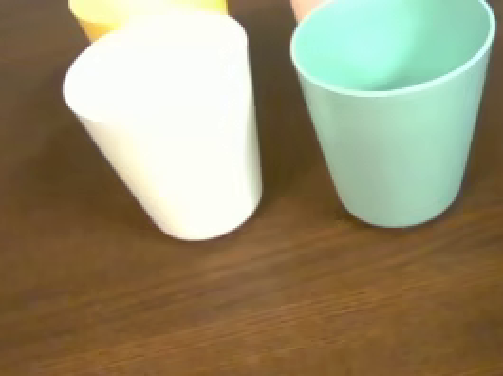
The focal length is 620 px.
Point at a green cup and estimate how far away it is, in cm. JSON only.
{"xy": [391, 46], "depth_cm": 27.2}
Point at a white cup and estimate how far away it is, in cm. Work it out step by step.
Position in the image: (156, 88)
Edge pixels: (149, 17), (175, 235)
Size in the image = √((175 − 149)² + (235 − 17)²) = 220 px
Actual size ≈ 9.8 cm
Depth = focal length × actual size / size in the image = 620 × 9.8 / 220 = 27.6 cm
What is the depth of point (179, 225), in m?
0.29
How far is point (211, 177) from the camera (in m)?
0.27
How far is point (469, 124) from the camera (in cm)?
24.1
